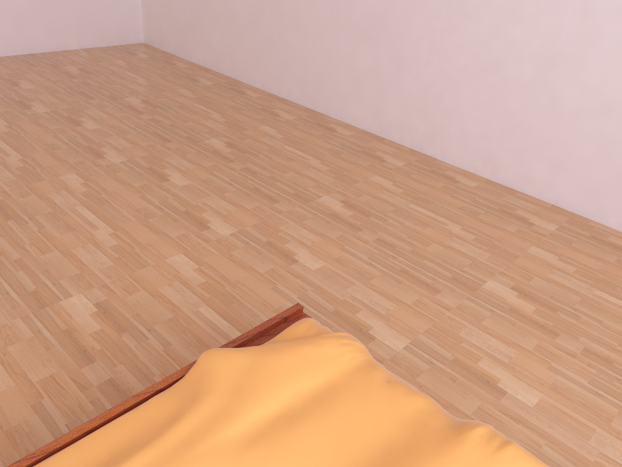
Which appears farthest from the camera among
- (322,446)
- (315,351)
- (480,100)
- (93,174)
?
(480,100)

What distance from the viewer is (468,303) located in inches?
71.4

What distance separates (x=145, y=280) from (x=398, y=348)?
2.75 ft

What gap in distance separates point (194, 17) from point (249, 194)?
2.23 meters

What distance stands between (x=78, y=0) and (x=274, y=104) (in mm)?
1858

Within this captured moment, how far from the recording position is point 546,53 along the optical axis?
2.35m

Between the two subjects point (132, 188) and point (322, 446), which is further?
point (132, 188)

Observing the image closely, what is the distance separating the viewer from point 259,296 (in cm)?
174

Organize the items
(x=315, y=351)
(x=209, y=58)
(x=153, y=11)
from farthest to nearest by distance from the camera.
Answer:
1. (x=153, y=11)
2. (x=209, y=58)
3. (x=315, y=351)

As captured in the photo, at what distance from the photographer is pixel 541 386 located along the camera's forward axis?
1510mm

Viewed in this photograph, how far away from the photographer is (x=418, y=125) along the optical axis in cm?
292

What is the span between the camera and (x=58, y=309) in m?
1.60

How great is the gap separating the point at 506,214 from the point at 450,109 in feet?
2.20

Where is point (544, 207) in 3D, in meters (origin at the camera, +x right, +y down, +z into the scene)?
(1.09, -0.12, 2.51)

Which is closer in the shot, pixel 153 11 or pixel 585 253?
pixel 585 253

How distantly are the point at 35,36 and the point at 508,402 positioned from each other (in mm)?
4018

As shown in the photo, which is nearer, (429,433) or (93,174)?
(429,433)

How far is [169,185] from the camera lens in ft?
7.72

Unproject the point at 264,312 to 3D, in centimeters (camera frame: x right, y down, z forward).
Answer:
(-14, 25, 167)

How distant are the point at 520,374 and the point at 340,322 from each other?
1.77 feet

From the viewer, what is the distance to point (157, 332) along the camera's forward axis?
156 cm

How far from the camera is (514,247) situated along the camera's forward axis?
216cm

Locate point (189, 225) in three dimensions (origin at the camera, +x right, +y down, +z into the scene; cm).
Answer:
(-47, -3, 208)
